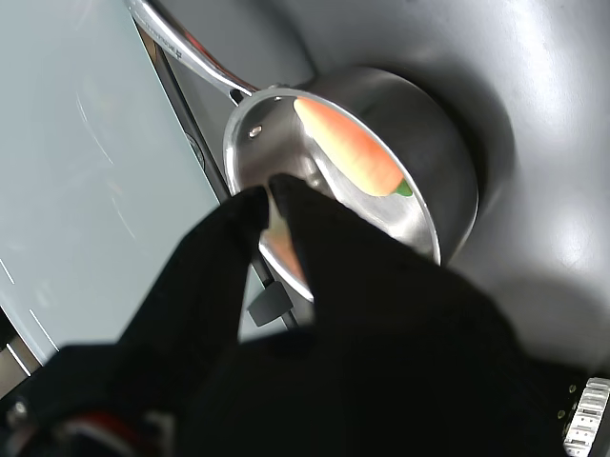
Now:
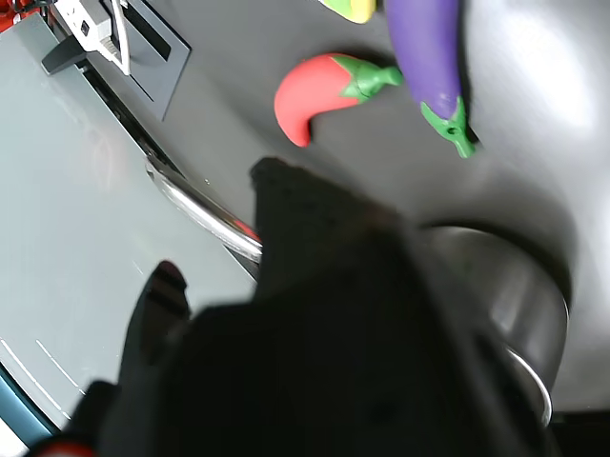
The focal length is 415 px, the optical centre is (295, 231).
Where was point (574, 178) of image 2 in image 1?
[499, 42]
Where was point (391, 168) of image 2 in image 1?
[324, 12]
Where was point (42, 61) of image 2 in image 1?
out of view
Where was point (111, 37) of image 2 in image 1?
out of view
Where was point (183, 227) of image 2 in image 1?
[129, 67]
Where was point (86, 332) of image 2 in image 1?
[10, 145]
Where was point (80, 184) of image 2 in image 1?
[51, 13]
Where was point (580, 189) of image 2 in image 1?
[505, 55]
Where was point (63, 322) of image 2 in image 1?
out of view
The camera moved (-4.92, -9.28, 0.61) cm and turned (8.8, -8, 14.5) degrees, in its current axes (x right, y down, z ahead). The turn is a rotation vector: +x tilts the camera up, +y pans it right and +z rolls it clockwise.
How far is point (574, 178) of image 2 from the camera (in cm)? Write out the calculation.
Match in image 1: (499, 42)
Lens distortion: too large to triangulate
Depth ≈ 21.8 cm
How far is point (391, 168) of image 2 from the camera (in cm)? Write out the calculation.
Match in image 1: (324, 12)
Lens distortion: too large to triangulate
Depth ≈ 32.4 cm
